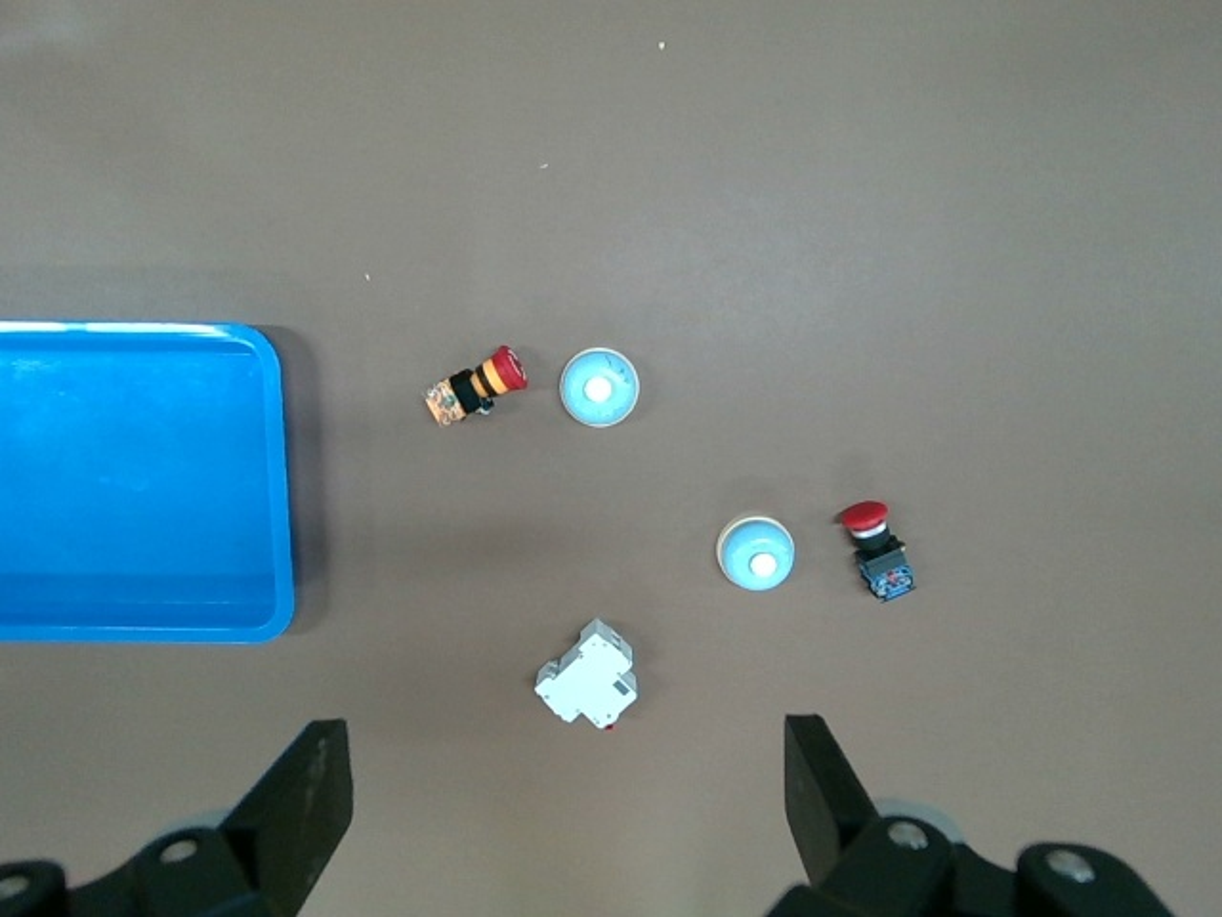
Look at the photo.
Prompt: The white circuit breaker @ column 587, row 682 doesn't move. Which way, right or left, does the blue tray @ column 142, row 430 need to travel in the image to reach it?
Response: Right.

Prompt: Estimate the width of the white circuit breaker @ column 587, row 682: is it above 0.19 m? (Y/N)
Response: N.

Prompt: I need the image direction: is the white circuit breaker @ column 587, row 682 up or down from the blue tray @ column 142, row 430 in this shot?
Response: Down.

